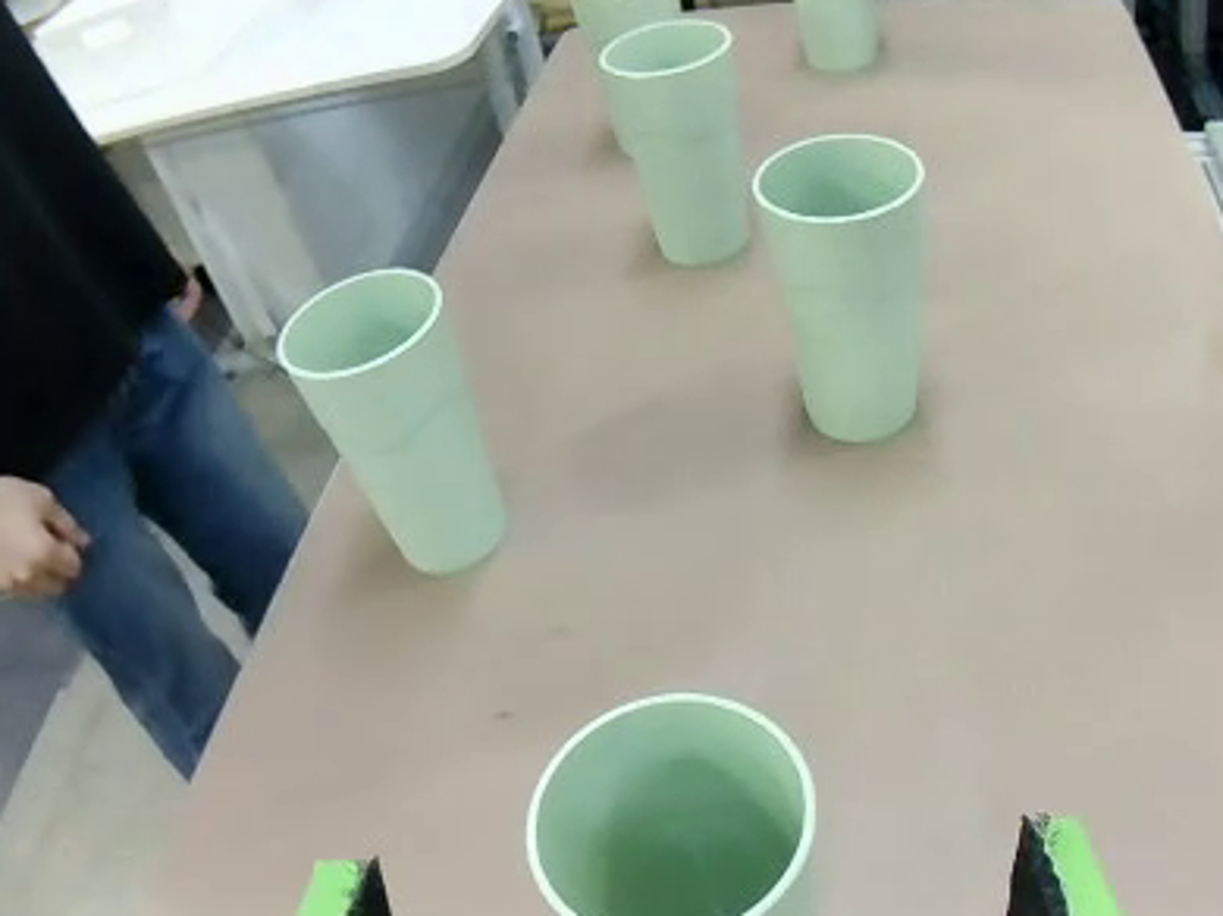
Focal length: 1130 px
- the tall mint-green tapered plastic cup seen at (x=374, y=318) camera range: 592 mm
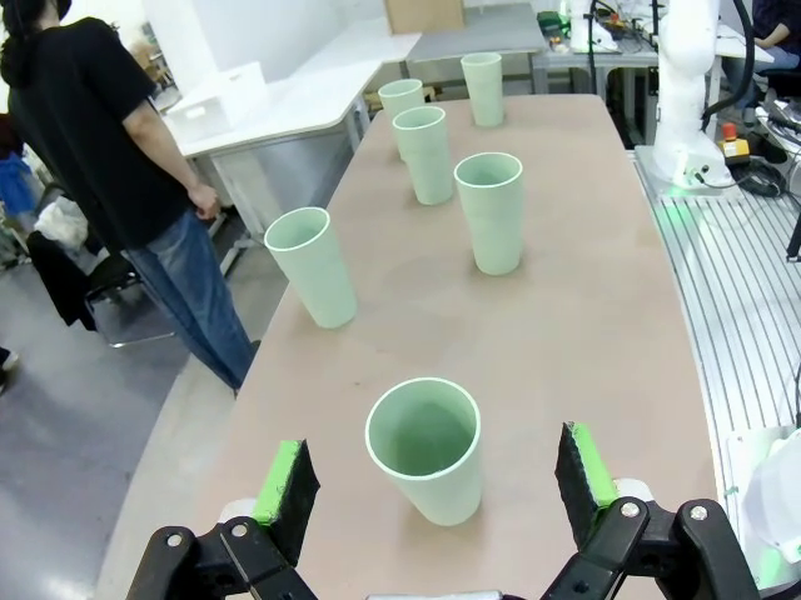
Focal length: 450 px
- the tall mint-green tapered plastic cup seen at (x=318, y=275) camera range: 570 mm
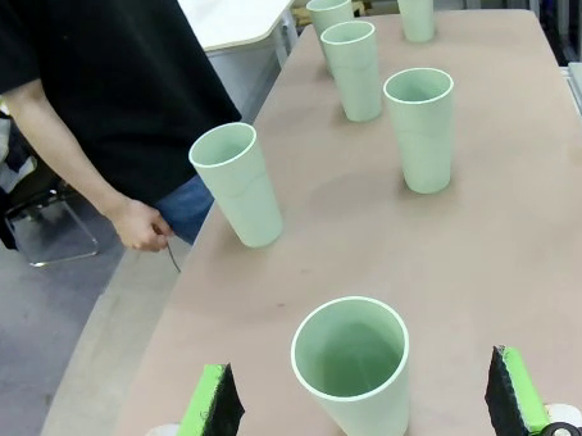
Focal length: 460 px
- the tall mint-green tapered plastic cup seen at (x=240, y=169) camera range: 540 mm
